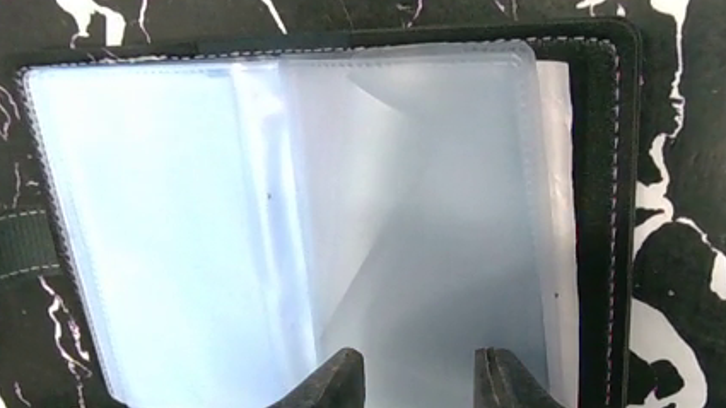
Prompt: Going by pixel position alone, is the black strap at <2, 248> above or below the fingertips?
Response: Above.

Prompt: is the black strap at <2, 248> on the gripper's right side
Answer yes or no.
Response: No.

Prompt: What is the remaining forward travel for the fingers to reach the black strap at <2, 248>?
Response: 2.2 in.

